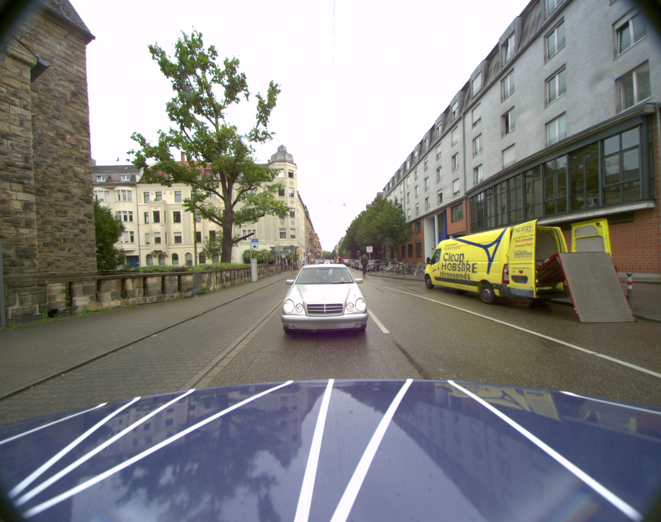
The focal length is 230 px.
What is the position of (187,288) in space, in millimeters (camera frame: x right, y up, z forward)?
(-5899, -1009, 9496)

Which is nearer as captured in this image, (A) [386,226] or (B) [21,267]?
(B) [21,267]

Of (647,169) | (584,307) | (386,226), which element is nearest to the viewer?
(584,307)

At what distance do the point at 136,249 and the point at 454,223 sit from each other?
163ft

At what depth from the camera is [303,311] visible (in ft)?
14.2

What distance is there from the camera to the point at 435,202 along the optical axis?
98.8ft

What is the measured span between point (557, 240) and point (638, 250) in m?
8.05

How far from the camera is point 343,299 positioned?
4.91 metres

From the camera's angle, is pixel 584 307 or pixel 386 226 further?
pixel 386 226

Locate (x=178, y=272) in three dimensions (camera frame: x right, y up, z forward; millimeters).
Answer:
(-7304, -404, 11038)

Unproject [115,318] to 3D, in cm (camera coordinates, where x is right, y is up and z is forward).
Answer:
(-632, -162, 679)

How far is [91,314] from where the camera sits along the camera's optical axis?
6855mm

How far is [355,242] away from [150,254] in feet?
139

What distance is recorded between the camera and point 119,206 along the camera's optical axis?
39.5 metres

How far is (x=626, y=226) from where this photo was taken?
36.0 feet

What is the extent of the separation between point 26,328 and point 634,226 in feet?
73.3

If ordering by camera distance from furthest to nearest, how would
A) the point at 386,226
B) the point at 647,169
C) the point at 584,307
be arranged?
1. the point at 386,226
2. the point at 647,169
3. the point at 584,307

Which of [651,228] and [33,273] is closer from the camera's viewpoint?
[33,273]

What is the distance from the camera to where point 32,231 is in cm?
597

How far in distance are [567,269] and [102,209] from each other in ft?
67.7

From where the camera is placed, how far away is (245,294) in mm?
11531

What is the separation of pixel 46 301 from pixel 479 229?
89.6ft

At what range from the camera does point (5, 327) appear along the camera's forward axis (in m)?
5.47
